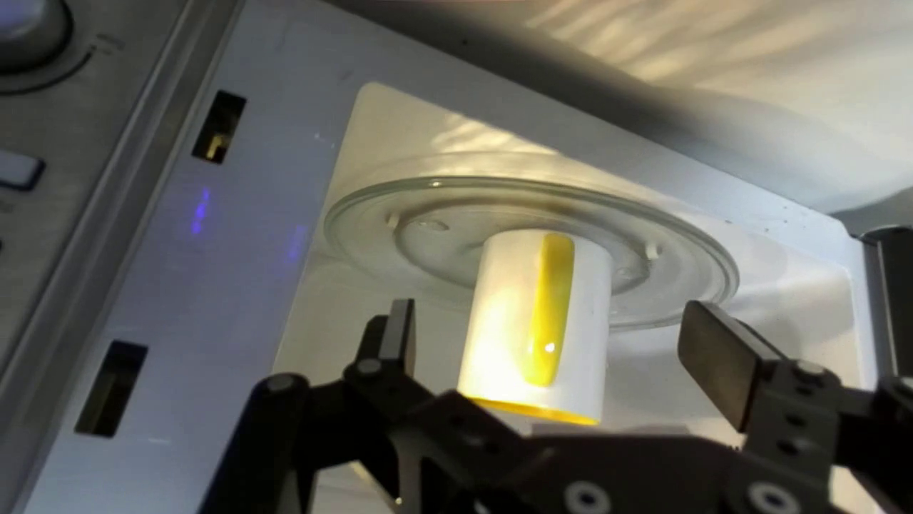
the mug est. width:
78 mm
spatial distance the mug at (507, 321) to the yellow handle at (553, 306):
26 mm
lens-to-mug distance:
266 mm
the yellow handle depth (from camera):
263 mm
